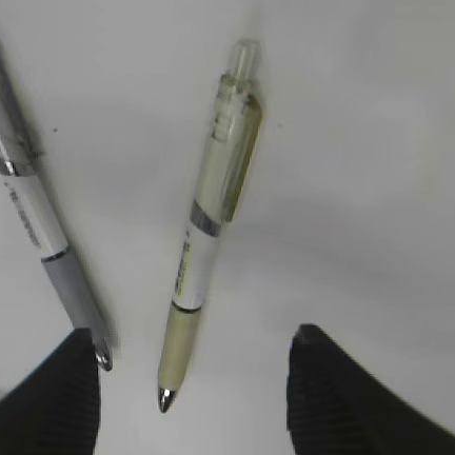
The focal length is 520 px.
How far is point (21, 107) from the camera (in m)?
0.180
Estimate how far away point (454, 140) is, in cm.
16.4
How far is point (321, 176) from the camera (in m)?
0.175
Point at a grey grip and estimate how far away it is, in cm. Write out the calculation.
Position in the image: (67, 276)
Edges: (69, 319), (98, 304)
Size in pixels = sqrt((98 - 69)^2 + (319 - 304)^2) = 33 px
Physical size: about 1.2 cm
Distance = focal length * physical size / size in pixels = 520 * 1.2 / 33 = 18.9 cm
